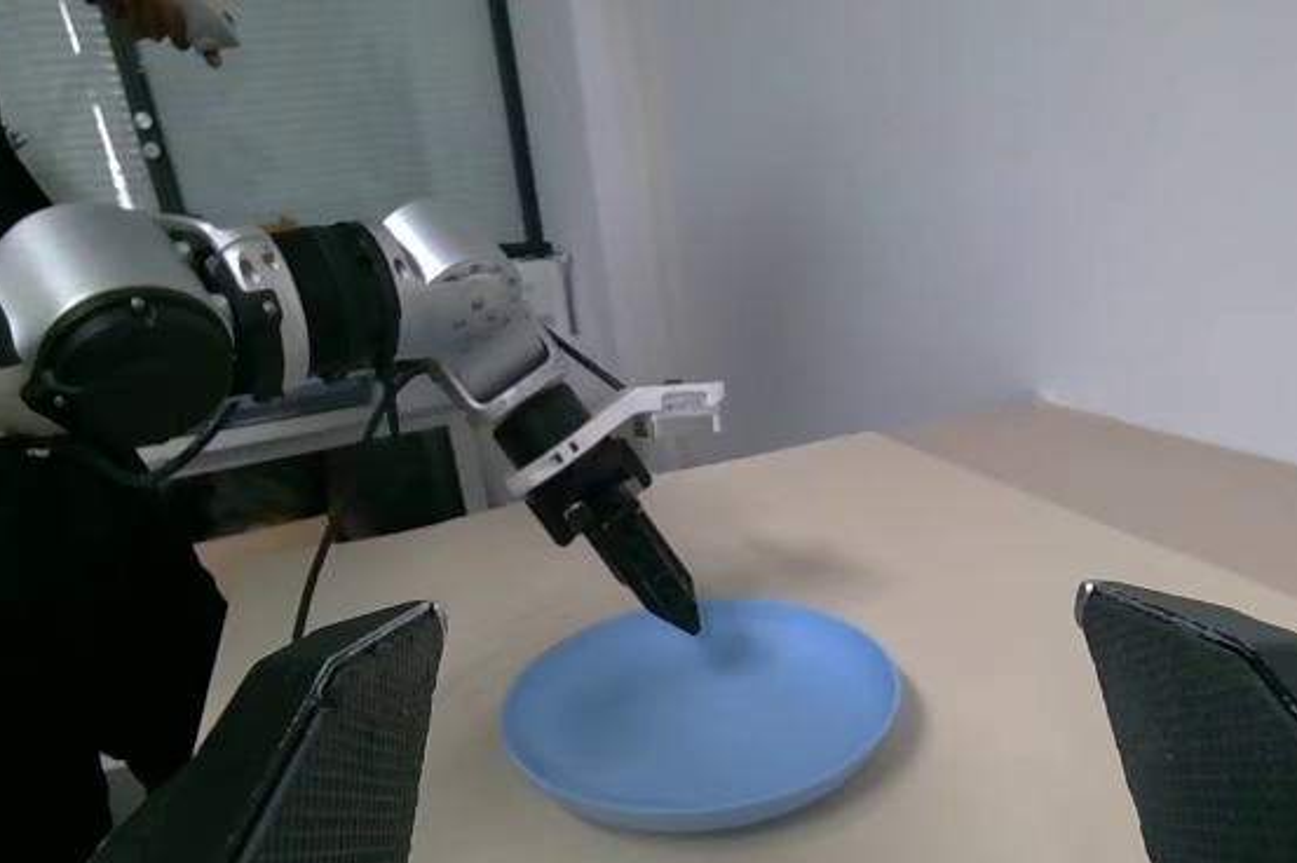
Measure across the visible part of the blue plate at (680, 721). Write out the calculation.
Physical size ~ 18.4 cm
Edges: (508, 747), (899, 688)
Size in the image = sqrt((899 - 508)**2 + (747 - 688)**2) = 395 px
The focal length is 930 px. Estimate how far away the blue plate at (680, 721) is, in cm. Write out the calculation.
Distance from the camera = focal length * physical size / size in the image = 930 * 18.4 / 395 = 43.3 cm
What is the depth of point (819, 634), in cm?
50.6
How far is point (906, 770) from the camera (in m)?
0.40
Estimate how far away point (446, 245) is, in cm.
42.1
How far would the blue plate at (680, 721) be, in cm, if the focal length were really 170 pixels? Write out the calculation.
Distance from the camera = focal length * physical size / size in the image = 170 * 18.4 / 395 = 7.9 cm
